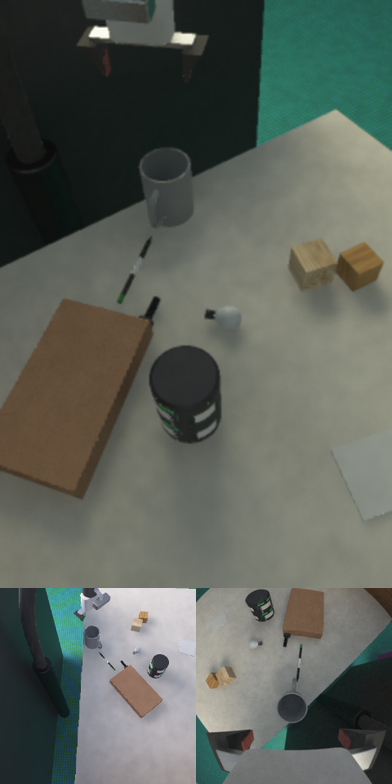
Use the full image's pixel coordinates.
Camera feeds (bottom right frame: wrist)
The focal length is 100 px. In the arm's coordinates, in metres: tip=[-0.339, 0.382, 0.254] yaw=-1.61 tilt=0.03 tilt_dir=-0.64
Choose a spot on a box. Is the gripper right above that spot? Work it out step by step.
Box: pixel (305, 613)
Where the gripper would land: (294, 701)
Offset right in the image ~ 0.036 m
Offset up in the image ~ 0.290 m
Image right, in the arm's axes = (cos(yaw), sin(yaw)) = (cos(-1.61), sin(-1.61)) = (-0.039, -0.999)
Image up, in the arm's axes = (-sin(yaw), cos(yaw)) = (0.999, -0.039)
Move = offset right * image right + offset up * image up = 0.036 * (-0.039, -0.999) + 0.290 * (0.999, -0.039) = (0.288, -0.047) m
Target = tip + move = (-0.339, 0.382) + (0.288, -0.047) = (-0.051, 0.335) m
Distance to move = sqrt(0.288**2 + (-0.047)**2) = 0.292 m
Lined up (within 0.02 m)? 0.292 >= 0.02, so no
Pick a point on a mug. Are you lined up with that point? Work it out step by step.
Mug: pixel (292, 705)
Where the gripper would land: (294, 701)
Offset right in the image ~ -0.007 m
Offset up in the image ~ -0.013 m
Image right, in the arm's axes = (cos(yaw), sin(yaw)) = (cos(-1.61), sin(-1.61)) = (-0.039, -0.999)
Image up, in the arm's axes = (-sin(yaw), cos(yaw)) = (0.999, -0.039)
Move = offset right * image right + offset up * image up = -0.007 * (-0.039, -0.999) + (-0.013) * (0.999, -0.039) = (-0.013, 0.007) m
Target = tip + move = (-0.339, 0.382) + (-0.013, 0.007) = (-0.352, 0.389) m
Distance to move = sqrt((-0.013)**2 + 0.007**2) = 0.015 m
Lined up (within 0.02 m)? 0.015 < 0.02, so yes
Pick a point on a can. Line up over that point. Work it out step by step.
Can: pixel (260, 605)
Where the gripper would land: (294, 701)
Offset right in the image ~ -0.093 m
Offset up in the image ~ 0.291 m
Image right, in the arm's axes = (cos(yaw), sin(yaw)) = (cos(-1.61), sin(-1.61)) = (-0.039, -0.999)
Image up, in the arm's axes = (-sin(yaw), cos(yaw)) = (0.999, -0.039)
Move = offset right * image right + offset up * image up = -0.093 * (-0.039, -0.999) + 0.291 * (0.999, -0.039) = (0.294, 0.082) m
Target = tip + move = (-0.339, 0.382) + (0.294, 0.082) = (-0.045, 0.464) m
Distance to move = sqrt(0.294**2 + 0.082**2) = 0.305 m
Lined up before the move (within 0.02 m)? 0.305 >= 0.02, so no
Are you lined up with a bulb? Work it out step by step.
Bulb: pixel (254, 643)
Where the gripper would land: (294, 701)
Offset right in the image ~ -0.121 m
Offset up in the image ~ 0.188 m
Image right, in the arm's axes = (cos(yaw), sin(yaw)) = (cos(-1.61), sin(-1.61)) = (-0.039, -0.999)
Image up, in the arm's axes = (-sin(yaw), cos(yaw)) = (0.999, -0.039)
Move = offset right * image right + offset up * image up = -0.121 * (-0.039, -0.999) + 0.188 * (0.999, -0.039) = (0.193, 0.114) m
Target = tip + move = (-0.339, 0.382) + (0.193, 0.114) = (-0.146, 0.496) m
Distance to move = sqrt(0.193**2 + 0.114**2) = 0.224 m
Lined up (within 0.02 m)? 0.224 >= 0.02, so no
